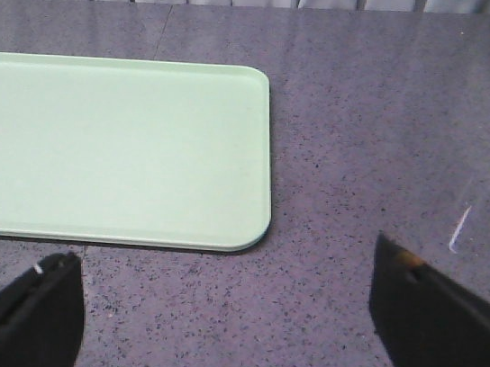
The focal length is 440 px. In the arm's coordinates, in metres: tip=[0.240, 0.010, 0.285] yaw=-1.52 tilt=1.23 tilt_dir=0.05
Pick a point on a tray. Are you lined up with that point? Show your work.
Tray: at (85, 148)
Spot straight below the gripper: below the image
Gap right in the image ~ -0.131 m
Gap up in the image ~ 0.260 m
Image right, in the arm's axes = (cos(yaw), sin(yaw)) = (cos(-1.52), sin(-1.52)) = (0.051, -0.999)
Image up, in the arm's axes = (-sin(yaw), cos(yaw)) = (0.999, 0.051)
Move = gap right * image right + gap up * image up = -0.131 * (0.051, -0.999) + 0.260 * (0.999, 0.051) = (0.253, 0.144) m
Target = tip + move = (0.240, 0.010) + (0.253, 0.144) = (0.493, 0.154) m
Distance to move = sqrt(0.253**2 + 0.144**2) = 0.291 m
Lined up (within 0.02 m)? 0.291 >= 0.02, so no
